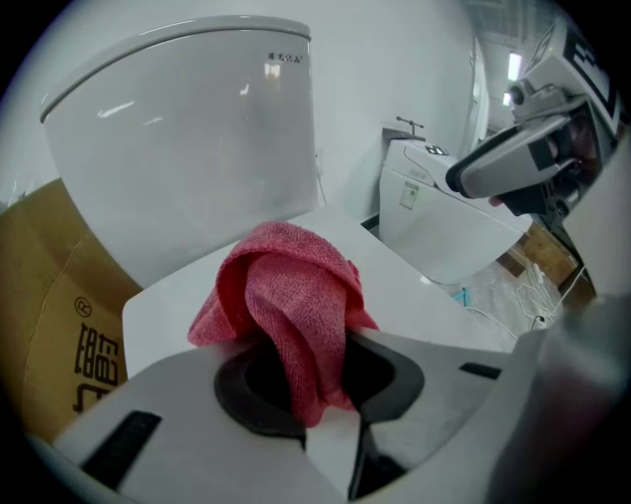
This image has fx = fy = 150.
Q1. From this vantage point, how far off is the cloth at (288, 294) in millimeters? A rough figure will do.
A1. 68 mm

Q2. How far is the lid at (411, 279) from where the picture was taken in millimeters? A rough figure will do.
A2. 160 mm

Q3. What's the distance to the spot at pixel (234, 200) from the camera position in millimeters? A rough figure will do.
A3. 185 mm

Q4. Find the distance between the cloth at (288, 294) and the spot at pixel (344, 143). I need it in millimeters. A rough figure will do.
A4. 588 mm

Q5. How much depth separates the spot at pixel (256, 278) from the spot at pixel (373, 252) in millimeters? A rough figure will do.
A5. 114 mm

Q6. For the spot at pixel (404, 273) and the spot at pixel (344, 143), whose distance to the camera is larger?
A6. the spot at pixel (344, 143)

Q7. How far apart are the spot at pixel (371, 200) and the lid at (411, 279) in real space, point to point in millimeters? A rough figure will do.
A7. 685 mm

